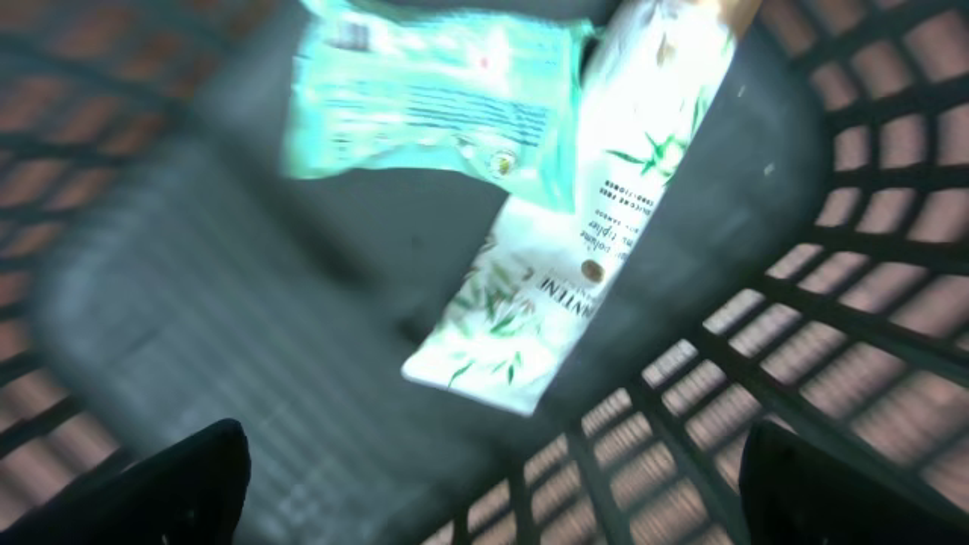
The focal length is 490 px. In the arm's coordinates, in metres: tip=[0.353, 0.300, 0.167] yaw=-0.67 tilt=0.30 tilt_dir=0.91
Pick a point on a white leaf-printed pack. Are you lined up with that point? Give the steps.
White leaf-printed pack: at (520, 311)
Spot straight below the gripper: (484, 312)
Gap right in the image ≈ 0.014 m
Gap up in the image ≈ 0.001 m
Image right, in the arm's axes = (cos(yaw), sin(yaw)) = (cos(-0.67), sin(-0.67)) = (0.784, -0.621)
Image up, in the arm's axes = (-sin(yaw), cos(yaw)) = (0.621, 0.784)
Move = gap right × image right + gap up × image up = 0.014 × (0.784, -0.621) + 0.001 × (0.621, 0.784) = (0.012, -0.008) m
Goal = tip + move = (0.353, 0.300) + (0.012, -0.008) = (0.365, 0.292) m
Length of the move = √(0.012² + (-0.008)²) = 0.014 m
Lined up (within 0.02 m)? 0.014 < 0.02, so yes
